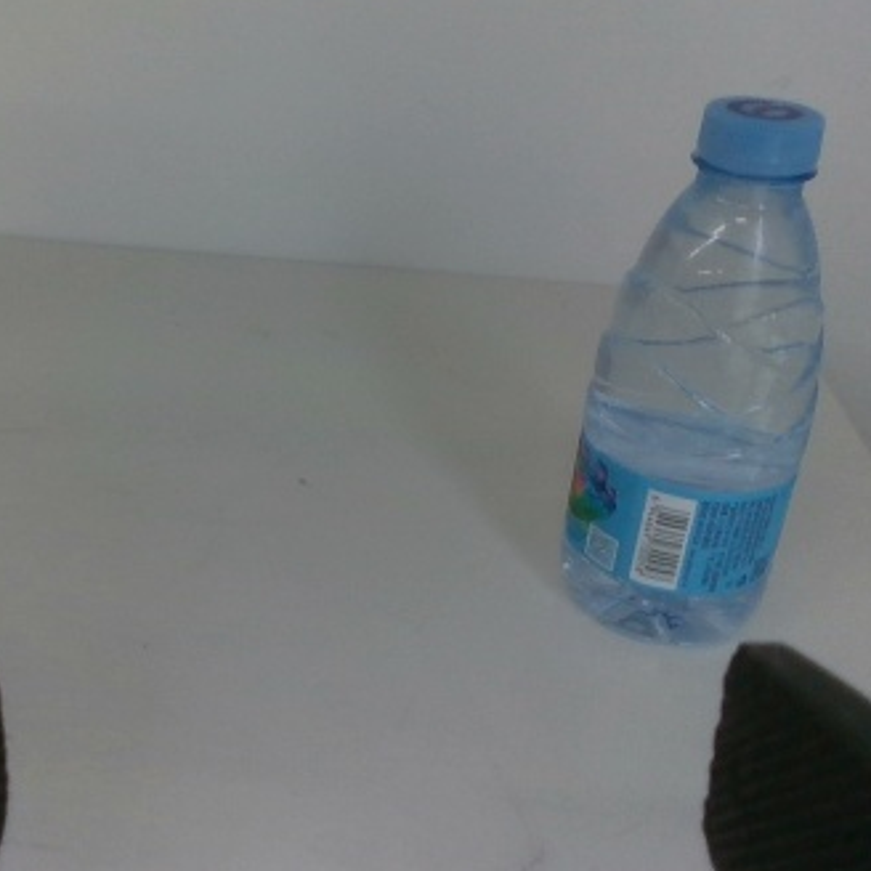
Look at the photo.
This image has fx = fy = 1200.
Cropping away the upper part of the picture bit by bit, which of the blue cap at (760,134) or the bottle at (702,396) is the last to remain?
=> The bottle.
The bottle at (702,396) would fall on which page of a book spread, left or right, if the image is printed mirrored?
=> Left.
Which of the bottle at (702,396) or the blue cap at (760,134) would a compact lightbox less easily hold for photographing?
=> The bottle.
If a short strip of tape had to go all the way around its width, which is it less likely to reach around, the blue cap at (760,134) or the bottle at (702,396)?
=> The bottle.
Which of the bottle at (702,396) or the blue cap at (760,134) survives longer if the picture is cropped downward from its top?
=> The bottle.
